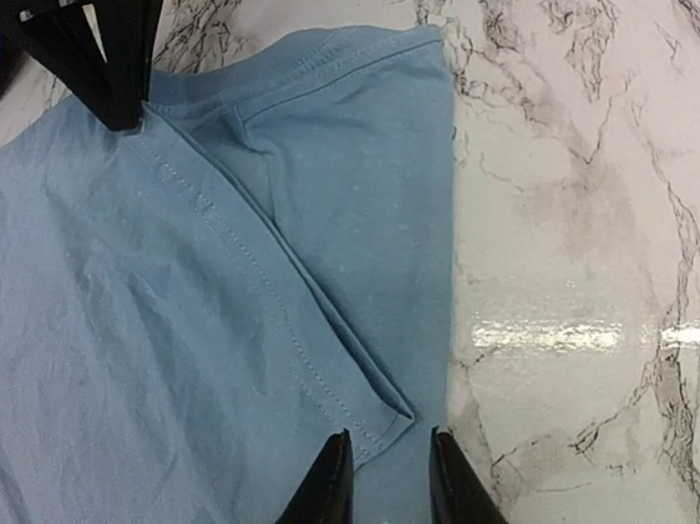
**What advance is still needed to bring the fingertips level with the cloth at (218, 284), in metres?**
Approximately 0.081 m

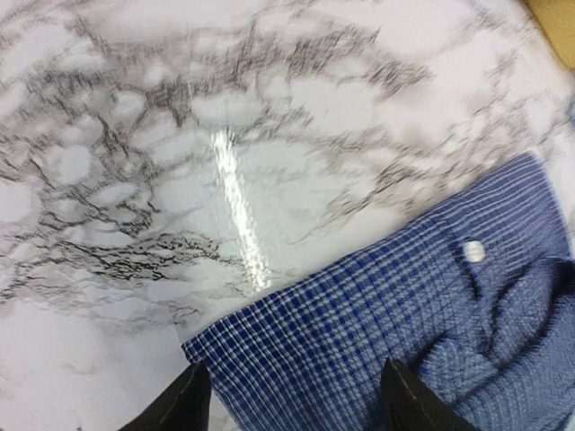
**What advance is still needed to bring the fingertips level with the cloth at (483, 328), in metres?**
Approximately 0.046 m

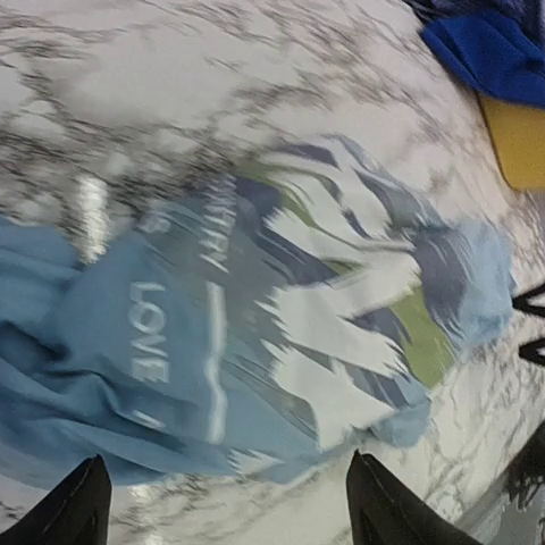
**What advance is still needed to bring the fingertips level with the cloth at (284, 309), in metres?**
Approximately 0.097 m

